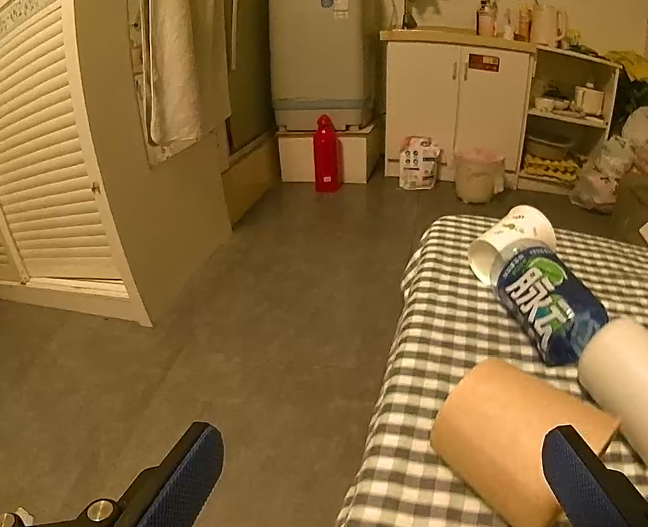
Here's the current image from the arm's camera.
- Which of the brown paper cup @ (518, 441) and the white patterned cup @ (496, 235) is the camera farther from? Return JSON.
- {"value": "white patterned cup"}
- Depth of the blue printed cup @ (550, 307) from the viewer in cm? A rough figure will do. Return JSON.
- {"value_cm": 27}
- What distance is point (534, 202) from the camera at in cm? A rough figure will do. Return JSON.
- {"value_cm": 174}
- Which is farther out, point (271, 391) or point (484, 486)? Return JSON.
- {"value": "point (271, 391)"}
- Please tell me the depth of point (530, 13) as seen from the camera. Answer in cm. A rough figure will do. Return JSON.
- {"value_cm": 156}
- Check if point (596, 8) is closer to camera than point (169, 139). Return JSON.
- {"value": false}
